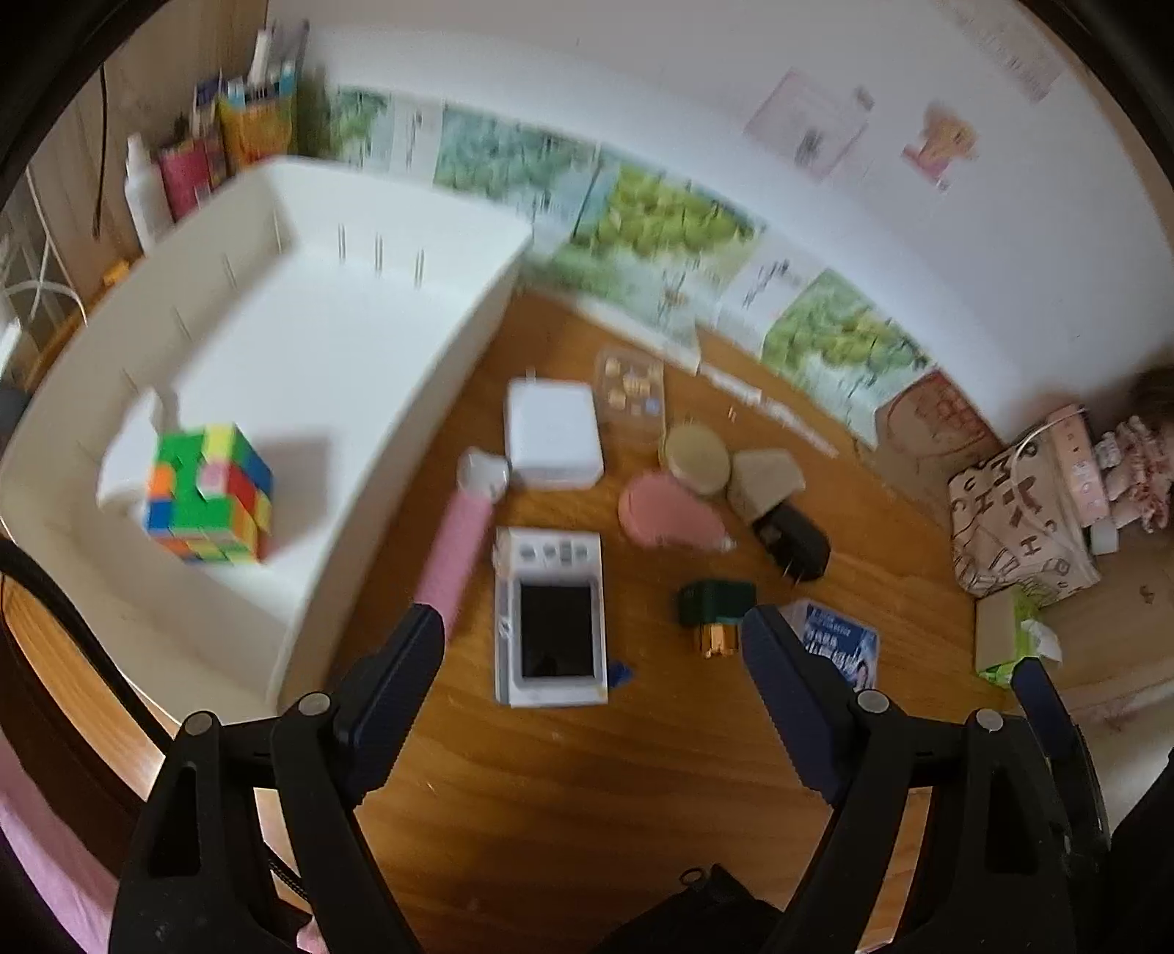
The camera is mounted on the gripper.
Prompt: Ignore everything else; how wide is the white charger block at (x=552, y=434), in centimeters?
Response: It measures about 5.5 cm.

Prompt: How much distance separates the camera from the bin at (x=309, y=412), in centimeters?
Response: About 24.1 cm.

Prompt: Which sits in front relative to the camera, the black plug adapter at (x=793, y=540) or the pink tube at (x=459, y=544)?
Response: Looks like the pink tube.

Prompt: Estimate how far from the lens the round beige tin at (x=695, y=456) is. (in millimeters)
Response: Around 299 mm.

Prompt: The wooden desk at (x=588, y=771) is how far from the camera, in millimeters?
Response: It's roughly 213 mm from the lens.

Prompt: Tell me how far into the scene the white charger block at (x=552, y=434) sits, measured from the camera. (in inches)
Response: Looks like 10.0 in.

